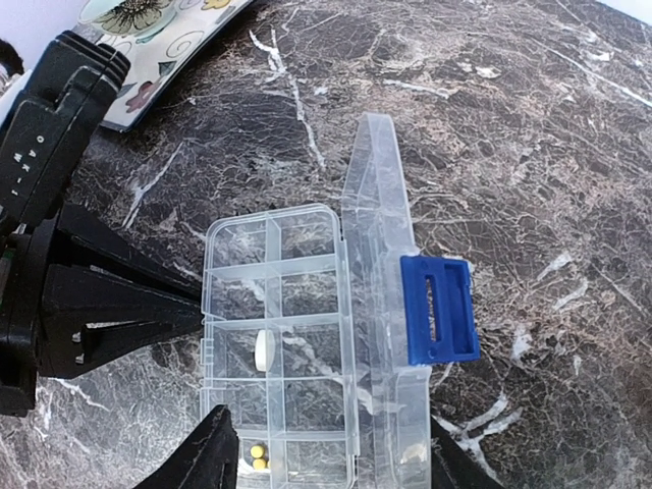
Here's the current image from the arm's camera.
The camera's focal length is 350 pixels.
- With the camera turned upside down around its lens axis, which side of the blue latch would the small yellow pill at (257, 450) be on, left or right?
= right
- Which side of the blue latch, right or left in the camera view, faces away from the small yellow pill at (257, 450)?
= right
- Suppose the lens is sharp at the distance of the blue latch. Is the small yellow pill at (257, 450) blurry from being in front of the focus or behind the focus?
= behind the focus
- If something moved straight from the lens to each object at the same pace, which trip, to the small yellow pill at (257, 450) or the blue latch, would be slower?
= the small yellow pill
